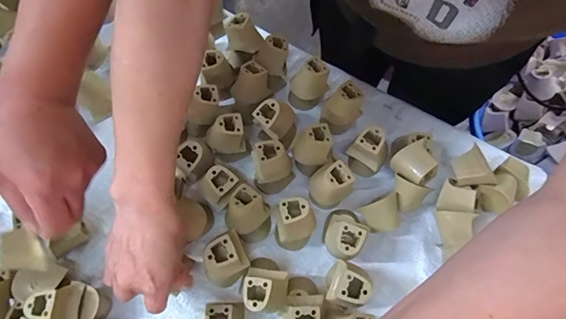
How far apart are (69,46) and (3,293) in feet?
0.90

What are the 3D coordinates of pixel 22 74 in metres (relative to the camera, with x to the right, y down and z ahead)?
(-0.217, -0.071, 0.317)

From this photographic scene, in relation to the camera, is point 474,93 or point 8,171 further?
point 474,93

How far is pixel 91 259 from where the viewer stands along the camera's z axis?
44.7 centimetres

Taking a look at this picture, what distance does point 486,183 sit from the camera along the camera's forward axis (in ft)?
1.37

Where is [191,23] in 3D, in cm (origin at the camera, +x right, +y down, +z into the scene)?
(-6.9, -10.2, 28.4)

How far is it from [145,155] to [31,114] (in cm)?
11.0

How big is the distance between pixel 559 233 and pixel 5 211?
0.58 m

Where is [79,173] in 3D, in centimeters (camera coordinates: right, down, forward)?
(-17.7, 1.2, 33.0)

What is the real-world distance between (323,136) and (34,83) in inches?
11.07

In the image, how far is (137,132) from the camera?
292 mm

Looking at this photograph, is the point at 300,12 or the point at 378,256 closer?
the point at 378,256

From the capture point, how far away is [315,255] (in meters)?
0.45

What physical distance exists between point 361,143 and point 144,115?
0.24m

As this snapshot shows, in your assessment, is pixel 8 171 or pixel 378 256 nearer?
pixel 8 171

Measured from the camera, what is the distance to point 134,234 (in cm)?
32.3

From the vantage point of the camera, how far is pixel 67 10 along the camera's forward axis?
319 mm

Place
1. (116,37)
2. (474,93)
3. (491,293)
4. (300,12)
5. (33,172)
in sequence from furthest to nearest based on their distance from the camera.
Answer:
(300,12) → (474,93) → (33,172) → (116,37) → (491,293)

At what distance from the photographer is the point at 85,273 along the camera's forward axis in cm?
44.5

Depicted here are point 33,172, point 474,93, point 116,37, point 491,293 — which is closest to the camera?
point 491,293

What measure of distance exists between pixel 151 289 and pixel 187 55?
202 millimetres

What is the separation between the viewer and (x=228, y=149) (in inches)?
17.62

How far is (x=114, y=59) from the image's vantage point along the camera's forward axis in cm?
28.0
